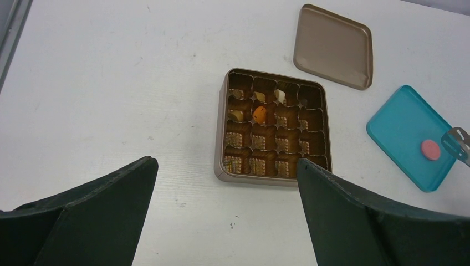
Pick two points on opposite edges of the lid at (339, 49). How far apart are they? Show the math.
Real size ≈ 19.3 cm
Endpoints: (296, 34), (372, 60)
Size in the image = sqrt((372 - 296)^2 + (60 - 34)^2) = 80 px
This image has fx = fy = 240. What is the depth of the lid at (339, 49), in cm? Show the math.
Distance from the camera = focal length * real size / size in the image = 240 * 19.3 / 80 = 57.9 cm
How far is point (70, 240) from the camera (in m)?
0.073
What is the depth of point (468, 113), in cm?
57.9
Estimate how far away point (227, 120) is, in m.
0.377
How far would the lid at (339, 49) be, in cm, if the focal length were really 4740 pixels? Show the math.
Distance from the camera = focal length * real size / size in the image = 4740 * 19.3 / 80 = 1143.5 cm
